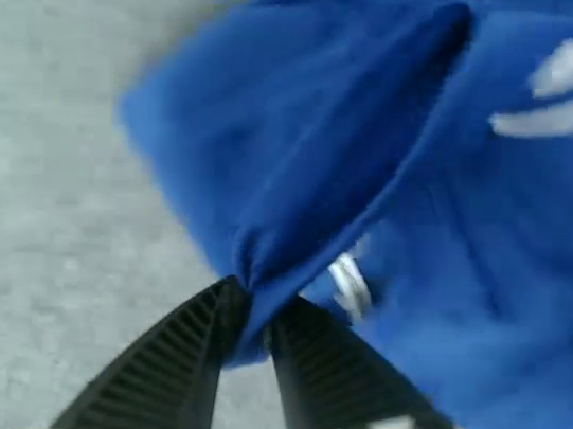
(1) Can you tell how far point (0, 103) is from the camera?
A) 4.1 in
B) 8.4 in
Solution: B
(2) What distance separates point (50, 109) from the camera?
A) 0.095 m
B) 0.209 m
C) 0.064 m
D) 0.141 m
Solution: B
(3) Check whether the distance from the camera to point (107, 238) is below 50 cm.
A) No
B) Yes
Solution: B
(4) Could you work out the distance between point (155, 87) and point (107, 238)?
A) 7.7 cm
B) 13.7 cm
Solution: A
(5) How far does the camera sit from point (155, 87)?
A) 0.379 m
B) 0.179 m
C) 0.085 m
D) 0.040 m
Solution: B
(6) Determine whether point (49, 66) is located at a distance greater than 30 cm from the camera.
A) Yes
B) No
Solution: B
